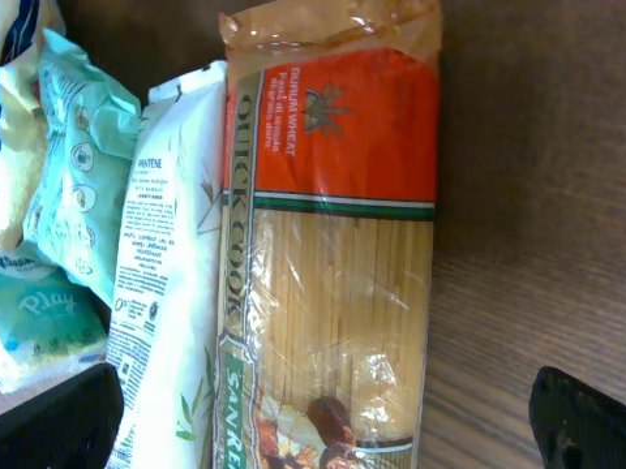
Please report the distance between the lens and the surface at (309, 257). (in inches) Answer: 5.3 in
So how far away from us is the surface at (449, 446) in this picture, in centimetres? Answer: 14.9 cm
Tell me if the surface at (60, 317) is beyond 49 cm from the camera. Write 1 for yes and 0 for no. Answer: 0
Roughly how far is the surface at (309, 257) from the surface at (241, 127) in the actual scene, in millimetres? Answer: 52 mm
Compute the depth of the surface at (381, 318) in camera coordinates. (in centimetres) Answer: 13.1 cm
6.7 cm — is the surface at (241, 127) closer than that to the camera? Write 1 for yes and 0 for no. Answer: 0
